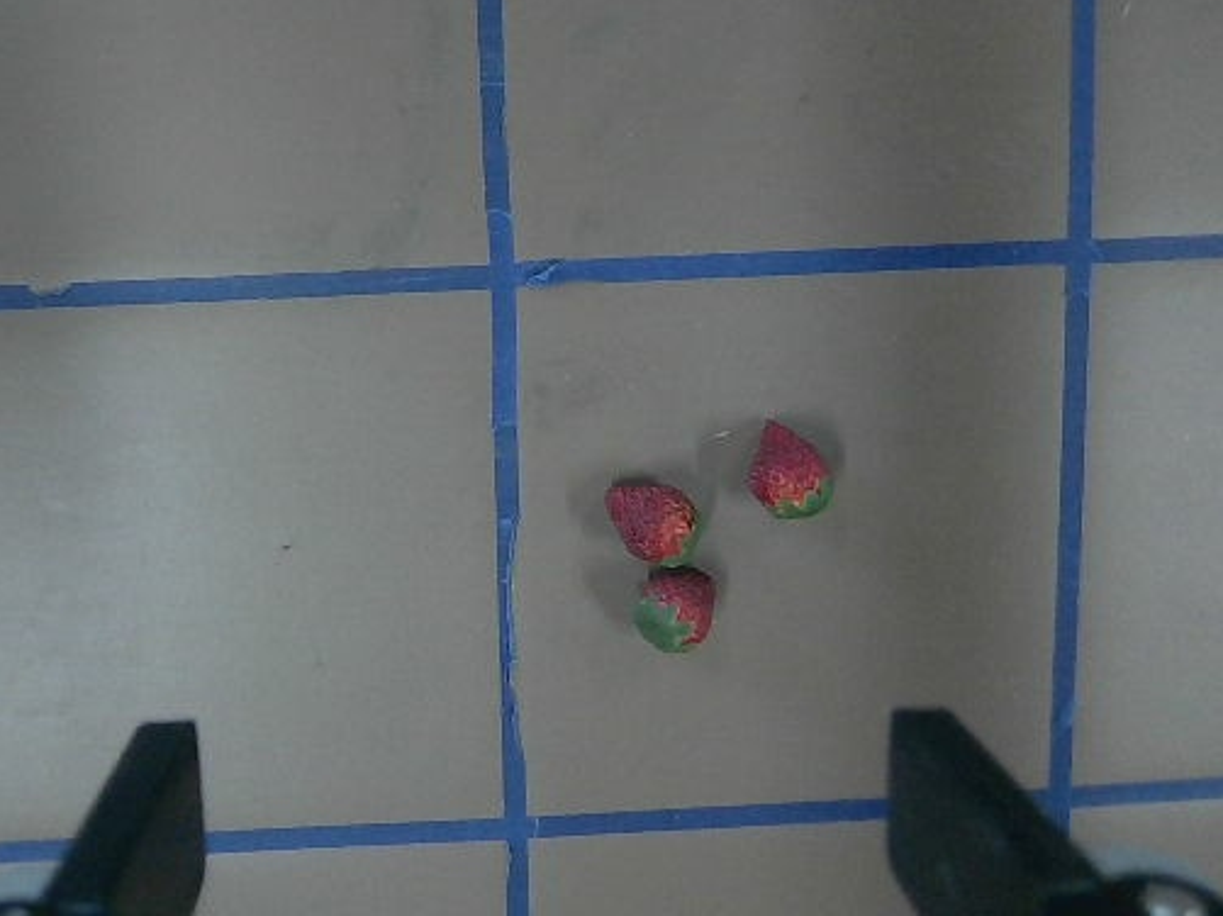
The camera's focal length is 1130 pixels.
Question: Judging by the image, how wide do you think the strawberry at (793, 478) is?
A: 1.6 cm B: 3.2 cm
Answer: B

Question: The strawberry at (793, 478) is how far from the camera?
A: 78.3 cm B: 44.2 cm C: 138.8 cm
Answer: B

